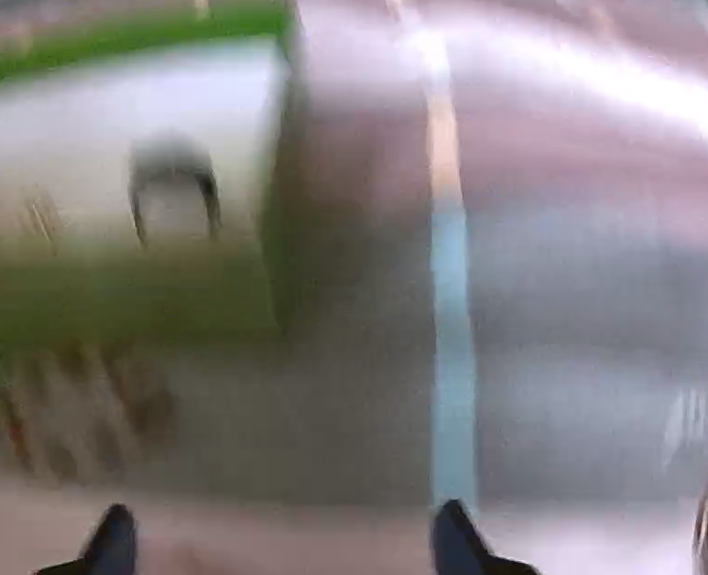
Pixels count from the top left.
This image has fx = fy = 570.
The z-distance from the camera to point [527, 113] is 33 cm.
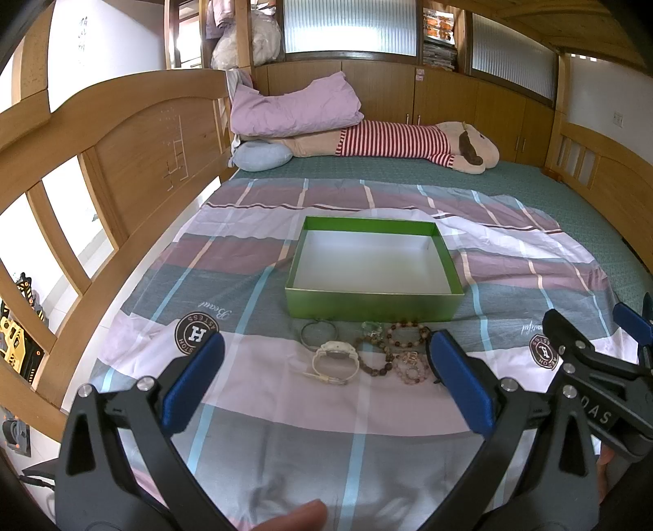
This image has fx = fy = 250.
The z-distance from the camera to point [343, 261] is 51 cm.
